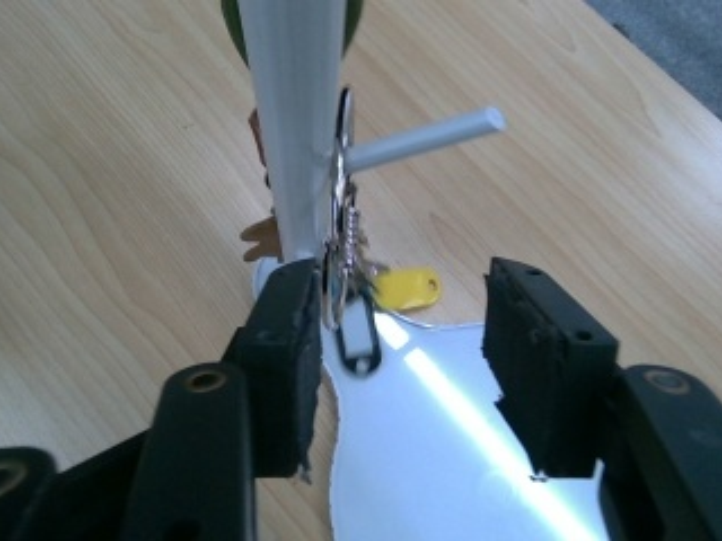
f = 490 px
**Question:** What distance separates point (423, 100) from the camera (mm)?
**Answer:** 324

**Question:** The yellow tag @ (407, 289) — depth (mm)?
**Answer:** 273

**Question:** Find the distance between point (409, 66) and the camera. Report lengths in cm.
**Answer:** 33.1

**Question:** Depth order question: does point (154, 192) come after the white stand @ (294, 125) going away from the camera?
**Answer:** yes

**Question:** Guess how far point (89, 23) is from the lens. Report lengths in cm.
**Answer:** 32.5

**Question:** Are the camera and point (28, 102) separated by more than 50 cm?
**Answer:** no

